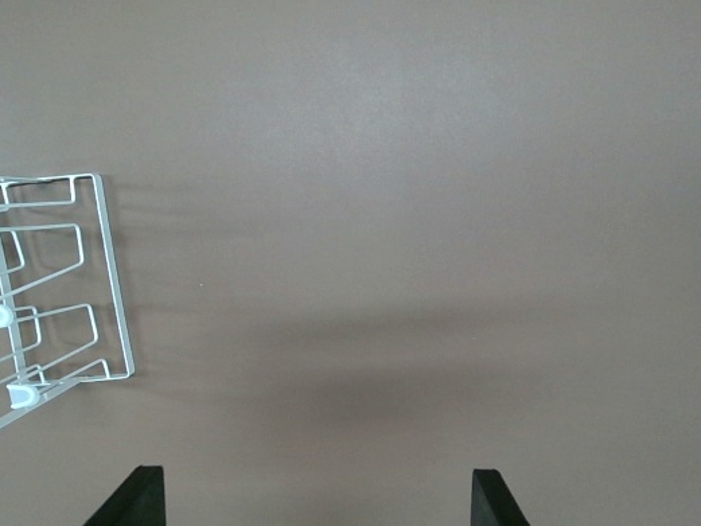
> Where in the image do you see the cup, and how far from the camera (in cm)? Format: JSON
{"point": null, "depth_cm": null}
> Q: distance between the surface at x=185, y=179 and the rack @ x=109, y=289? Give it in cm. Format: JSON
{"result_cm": 15.2}
